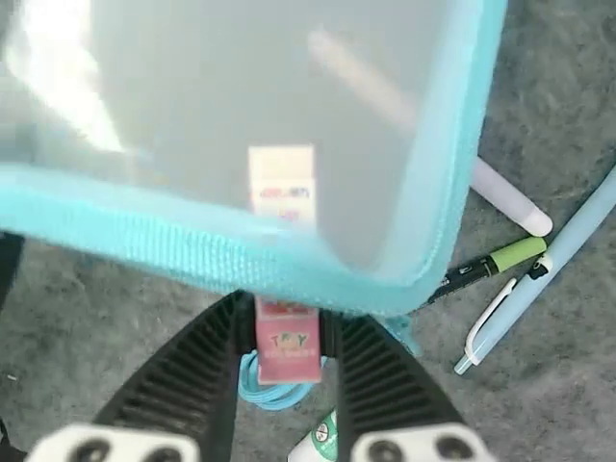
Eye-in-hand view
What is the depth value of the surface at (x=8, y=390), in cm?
It's 24.7 cm away.
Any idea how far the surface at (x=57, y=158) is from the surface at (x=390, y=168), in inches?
They're about 6.3 in apart.
